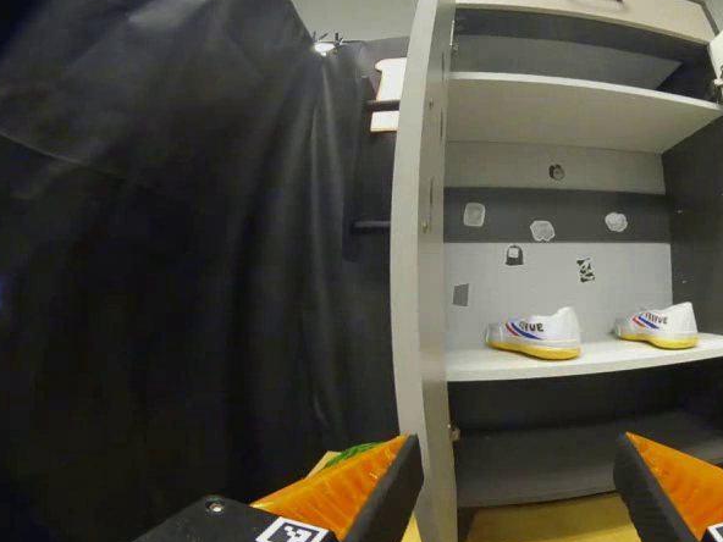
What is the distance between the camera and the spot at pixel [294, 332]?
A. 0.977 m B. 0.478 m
A

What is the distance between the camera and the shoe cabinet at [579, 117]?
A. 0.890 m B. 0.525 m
B

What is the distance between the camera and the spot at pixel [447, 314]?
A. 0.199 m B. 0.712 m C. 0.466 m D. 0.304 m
B

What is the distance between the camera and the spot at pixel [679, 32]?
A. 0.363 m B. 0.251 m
A

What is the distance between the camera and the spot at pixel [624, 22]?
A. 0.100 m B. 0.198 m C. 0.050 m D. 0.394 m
D

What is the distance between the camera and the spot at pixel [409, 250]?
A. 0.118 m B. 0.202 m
B

